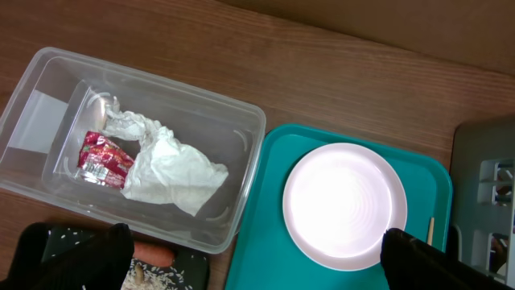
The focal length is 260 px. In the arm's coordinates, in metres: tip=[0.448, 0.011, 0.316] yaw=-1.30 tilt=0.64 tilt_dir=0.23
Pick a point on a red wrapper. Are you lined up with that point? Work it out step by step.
Red wrapper: at (106, 162)
Going straight down, the gripper lands at: (250, 204)
Offset right in the picture ≈ -0.211 m
Offset up in the picture ≈ 0.059 m
Picture right, in the arm's axes = (cos(yaw), sin(yaw)) = (cos(-1.30), sin(-1.30)) = (0.267, -0.964)
Picture up, in the arm's axes = (-sin(yaw), cos(yaw)) = (0.964, 0.267)
Move = offset right * picture right + offset up * picture up = -0.211 * (0.267, -0.964) + 0.059 * (0.964, 0.267) = (0.001, 0.219) m
Target = tip + move = (0.448, 0.011) + (0.001, 0.219) = (0.449, 0.230) m
Length of the move = sqrt(0.001^2 + 0.219^2) = 0.219 m
Lined up (within 0.02 m)? 0.219 >= 0.02, so no
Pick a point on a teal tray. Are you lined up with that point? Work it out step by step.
Teal tray: at (270, 266)
Going straight down, the gripper lands at: (250, 204)
Offset right in the picture ≈ 0.033 m
Offset up in the picture ≈ -0.090 m
Picture right, in the arm's axes = (cos(yaw), sin(yaw)) = (cos(-1.30), sin(-1.30)) = (0.267, -0.964)
Picture up, in the arm's axes = (-sin(yaw), cos(yaw)) = (0.964, 0.267)
Move = offset right * picture right + offset up * picture up = 0.033 * (0.267, -0.964) + (-0.090) * (0.964, 0.267) = (-0.078, -0.056) m
Target = tip + move = (0.448, 0.011) + (-0.078, -0.056) = (0.370, -0.045) m
Length of the move = sqrt((-0.078)^2 + (-0.056)^2) = 0.096 m
Lined up (within 0.02 m)? 0.096 >= 0.02, so no
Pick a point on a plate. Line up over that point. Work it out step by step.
Plate: at (344, 197)
Going straight down, the gripper lands at: (250, 204)
Offset right in the picture ≈ 0.146 m
Offset up in the picture ≈ 0.012 m
Picture right, in the arm's axes = (cos(yaw), sin(yaw)) = (cos(-1.30), sin(-1.30)) = (0.267, -0.964)
Picture up, in the arm's axes = (-sin(yaw), cos(yaw)) = (0.964, 0.267)
Move = offset right * picture right + offset up * picture up = 0.146 * (0.267, -0.964) + 0.012 * (0.964, 0.267) = (0.051, -0.138) m
Target = tip + move = (0.448, 0.011) + (0.051, -0.138) = (0.499, -0.127) m
Length of the move = sqrt(0.051^2 + (-0.138)^2) = 0.147 m
Lined up before the move (within 0.02 m)? 0.147 >= 0.02, so no
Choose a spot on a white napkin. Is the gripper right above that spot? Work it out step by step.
White napkin: at (174, 176)
Going straight down, the gripper lands at: (250, 204)
Offset right in the picture ≈ -0.110 m
Offset up in the picture ≈ 0.039 m
Picture right, in the arm's axes = (cos(yaw), sin(yaw)) = (cos(-1.30), sin(-1.30)) = (0.267, -0.964)
Picture up, in the arm's axes = (-sin(yaw), cos(yaw)) = (0.964, 0.267)
Move = offset right * picture right + offset up * picture up = -0.110 * (0.267, -0.964) + 0.039 * (0.964, 0.267) = (0.008, 0.116) m
Target = tip + move = (0.448, 0.011) + (0.008, 0.116) = (0.456, 0.127) m
Length of the move = sqrt(0.008^2 + 0.116^2) = 0.116 m
Lined up (within 0.02 m)? 0.116 >= 0.02, so no
